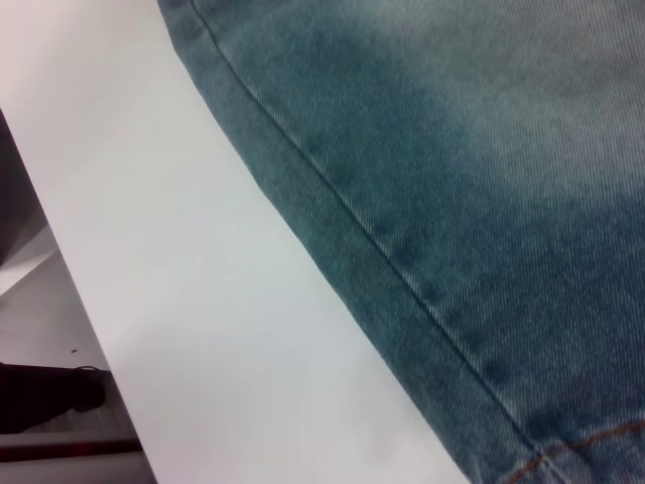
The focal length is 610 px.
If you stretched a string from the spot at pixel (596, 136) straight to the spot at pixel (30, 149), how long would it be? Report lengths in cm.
Around 31.4 centimetres.
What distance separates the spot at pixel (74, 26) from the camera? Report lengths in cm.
Around 37.7 centimetres.
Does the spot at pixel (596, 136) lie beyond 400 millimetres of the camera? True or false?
False.
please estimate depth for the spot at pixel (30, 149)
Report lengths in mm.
Around 368 millimetres.
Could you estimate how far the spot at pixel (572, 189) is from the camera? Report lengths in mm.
Around 205 millimetres.
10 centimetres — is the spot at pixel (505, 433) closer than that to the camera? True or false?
False.
